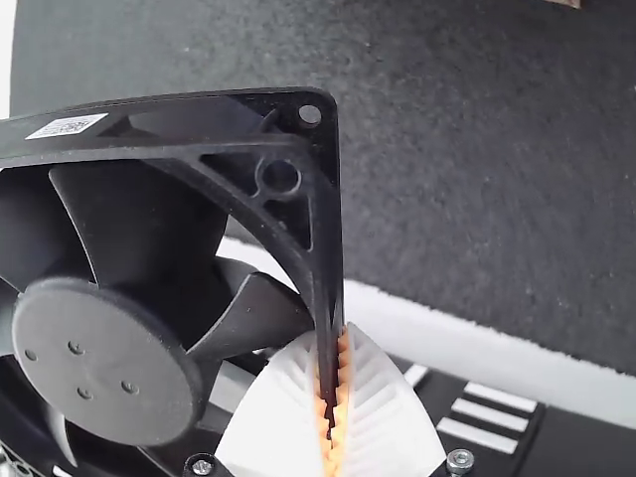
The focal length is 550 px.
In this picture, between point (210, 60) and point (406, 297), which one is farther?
point (210, 60)

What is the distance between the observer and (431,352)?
0.296m

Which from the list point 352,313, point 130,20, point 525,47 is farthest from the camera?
point 130,20

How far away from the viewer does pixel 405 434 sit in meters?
0.106

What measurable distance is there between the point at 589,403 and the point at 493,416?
5.6 centimetres

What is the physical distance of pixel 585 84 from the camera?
21.0cm

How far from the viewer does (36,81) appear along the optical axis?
464 mm

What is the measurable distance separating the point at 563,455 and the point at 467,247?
126mm

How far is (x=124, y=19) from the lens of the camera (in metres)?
0.363

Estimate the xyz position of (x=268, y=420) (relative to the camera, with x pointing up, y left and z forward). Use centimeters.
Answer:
(-3.6, 1.2, 10.9)

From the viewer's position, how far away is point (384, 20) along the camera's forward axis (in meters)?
0.256

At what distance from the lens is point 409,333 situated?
0.986 ft

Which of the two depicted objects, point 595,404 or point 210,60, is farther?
point 210,60

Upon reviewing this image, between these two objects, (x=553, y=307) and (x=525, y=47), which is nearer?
(x=525, y=47)

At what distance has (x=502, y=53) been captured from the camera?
0.749 feet

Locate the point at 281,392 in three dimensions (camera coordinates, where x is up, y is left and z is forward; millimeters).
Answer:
(-31, 10, 117)

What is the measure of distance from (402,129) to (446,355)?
12.4cm

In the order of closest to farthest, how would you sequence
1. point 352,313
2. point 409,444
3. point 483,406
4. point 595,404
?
point 409,444
point 595,404
point 483,406
point 352,313

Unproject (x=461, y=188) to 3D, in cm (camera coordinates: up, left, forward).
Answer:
(3.0, -6.6, 26.0)

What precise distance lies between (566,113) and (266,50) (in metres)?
0.174

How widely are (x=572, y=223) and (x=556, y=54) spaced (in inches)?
3.13

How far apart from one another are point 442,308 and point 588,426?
0.359 feet

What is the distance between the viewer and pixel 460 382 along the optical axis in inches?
11.60
